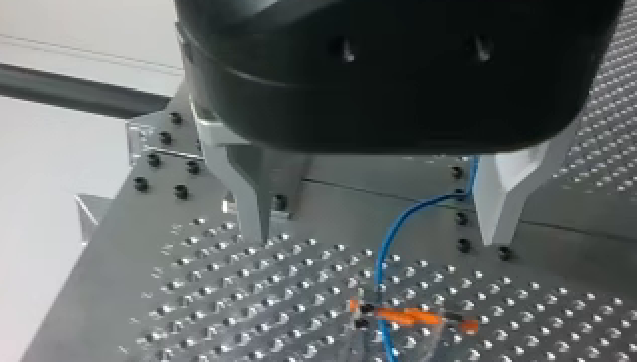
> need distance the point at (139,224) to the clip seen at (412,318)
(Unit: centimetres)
My estimate is 28.3 cm.
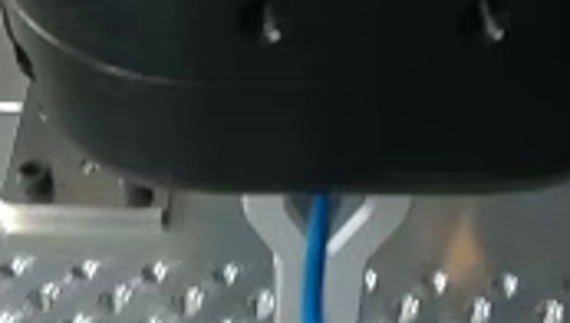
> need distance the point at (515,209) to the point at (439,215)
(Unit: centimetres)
My estimate is 2.4 cm.
